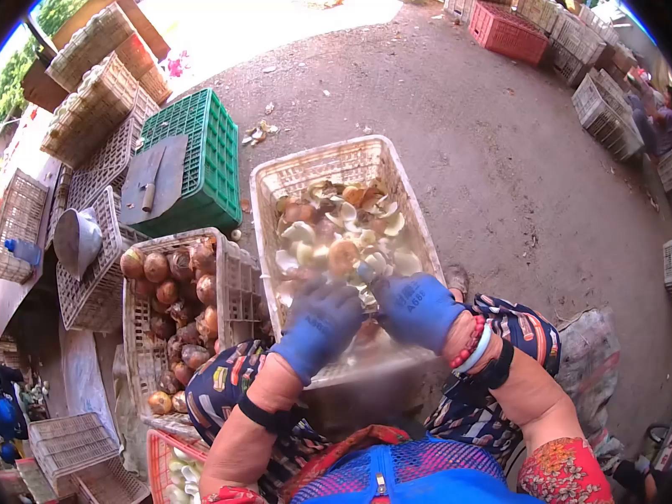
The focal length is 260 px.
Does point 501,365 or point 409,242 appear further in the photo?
point 409,242

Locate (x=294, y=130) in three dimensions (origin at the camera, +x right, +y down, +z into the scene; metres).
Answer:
(-0.168, -0.505, 0.979)

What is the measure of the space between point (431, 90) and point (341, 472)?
1402mm

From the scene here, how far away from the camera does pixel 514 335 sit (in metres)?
0.32

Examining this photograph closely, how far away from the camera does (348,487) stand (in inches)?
7.89

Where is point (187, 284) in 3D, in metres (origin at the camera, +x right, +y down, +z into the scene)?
(-0.404, 0.083, 0.618)

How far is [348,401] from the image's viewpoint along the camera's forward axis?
70.7 centimetres

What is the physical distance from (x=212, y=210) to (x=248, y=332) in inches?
14.96

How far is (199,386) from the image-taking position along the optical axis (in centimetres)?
30.9

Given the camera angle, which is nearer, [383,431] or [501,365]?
[501,365]

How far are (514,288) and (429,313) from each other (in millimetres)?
691

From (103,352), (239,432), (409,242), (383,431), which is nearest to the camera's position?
(239,432)

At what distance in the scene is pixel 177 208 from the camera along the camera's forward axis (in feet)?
2.11

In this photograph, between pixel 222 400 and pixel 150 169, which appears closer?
pixel 222 400

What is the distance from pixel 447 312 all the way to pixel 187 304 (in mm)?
652

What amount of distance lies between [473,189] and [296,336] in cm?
86.3

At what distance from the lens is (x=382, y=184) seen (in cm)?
74.2

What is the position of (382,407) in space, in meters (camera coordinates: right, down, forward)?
(0.143, 0.458, 0.659)

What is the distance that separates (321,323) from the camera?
0.30m

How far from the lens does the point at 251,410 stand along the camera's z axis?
10.33 inches

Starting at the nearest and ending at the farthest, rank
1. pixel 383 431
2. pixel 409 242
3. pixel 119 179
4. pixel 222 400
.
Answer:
pixel 222 400, pixel 383 431, pixel 409 242, pixel 119 179

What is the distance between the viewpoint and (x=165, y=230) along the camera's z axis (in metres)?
0.71

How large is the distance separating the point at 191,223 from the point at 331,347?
66.6 centimetres
